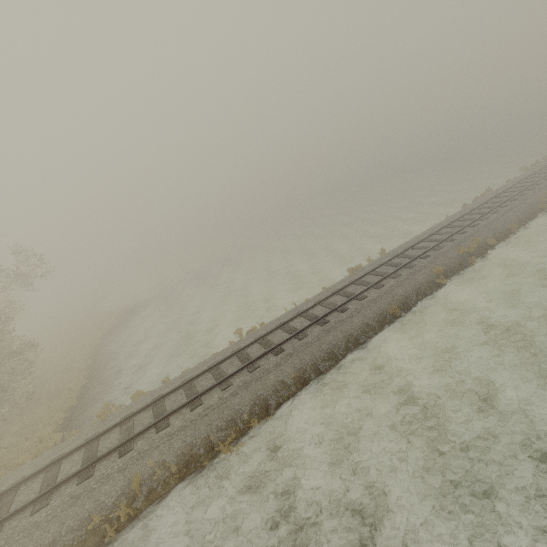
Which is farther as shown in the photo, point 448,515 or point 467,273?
point 467,273

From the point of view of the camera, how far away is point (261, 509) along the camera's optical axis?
25.7ft

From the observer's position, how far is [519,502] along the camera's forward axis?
20.6 feet

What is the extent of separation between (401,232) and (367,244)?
3.52 meters

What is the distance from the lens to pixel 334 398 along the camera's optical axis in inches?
428

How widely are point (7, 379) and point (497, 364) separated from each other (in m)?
25.3

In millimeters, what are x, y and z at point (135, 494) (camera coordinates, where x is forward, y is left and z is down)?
(8883, 4483, 7176)

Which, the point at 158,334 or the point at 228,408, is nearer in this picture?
the point at 228,408

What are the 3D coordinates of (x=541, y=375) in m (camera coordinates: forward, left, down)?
(8.97, -8.79, 3.35)

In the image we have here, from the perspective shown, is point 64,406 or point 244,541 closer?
point 244,541

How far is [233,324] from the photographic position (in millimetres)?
20438

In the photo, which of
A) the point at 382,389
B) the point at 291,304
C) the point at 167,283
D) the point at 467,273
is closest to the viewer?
the point at 382,389

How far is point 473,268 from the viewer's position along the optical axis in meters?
16.0

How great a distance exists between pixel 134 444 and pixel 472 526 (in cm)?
1075

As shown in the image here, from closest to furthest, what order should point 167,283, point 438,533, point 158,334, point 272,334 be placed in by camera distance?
point 438,533
point 272,334
point 158,334
point 167,283

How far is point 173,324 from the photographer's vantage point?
24203 mm

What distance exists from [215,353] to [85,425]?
24.0 feet

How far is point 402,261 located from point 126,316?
29.3 meters

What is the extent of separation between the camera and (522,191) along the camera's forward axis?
22531 millimetres

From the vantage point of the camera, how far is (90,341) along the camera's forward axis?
25.5m

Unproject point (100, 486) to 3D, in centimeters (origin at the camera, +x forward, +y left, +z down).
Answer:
(935, 592, 729)

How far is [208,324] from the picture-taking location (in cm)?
2181
